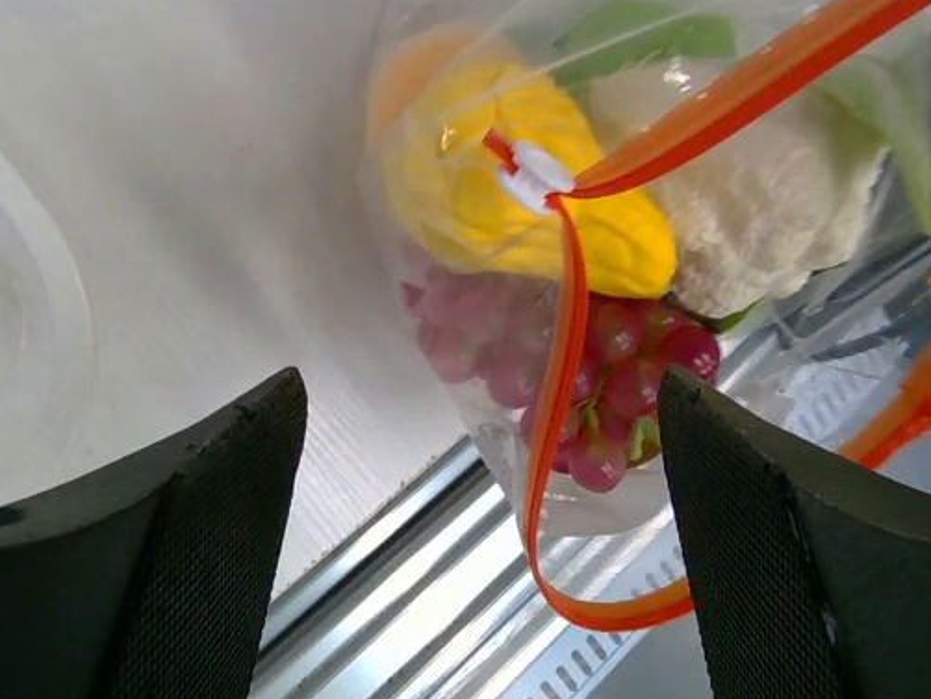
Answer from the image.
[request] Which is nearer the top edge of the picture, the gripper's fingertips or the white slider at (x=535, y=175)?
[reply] The white slider at (x=535, y=175) is closer to the top edge than the gripper's fingertips.
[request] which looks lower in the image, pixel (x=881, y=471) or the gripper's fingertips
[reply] Pixel (x=881, y=471) is lower in the image.
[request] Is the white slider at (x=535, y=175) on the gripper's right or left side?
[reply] Should be right.
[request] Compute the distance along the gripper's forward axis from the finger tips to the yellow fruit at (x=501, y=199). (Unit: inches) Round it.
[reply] Around 2 in to go.
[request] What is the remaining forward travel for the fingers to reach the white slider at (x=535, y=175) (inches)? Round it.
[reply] About 2 in along the axis.
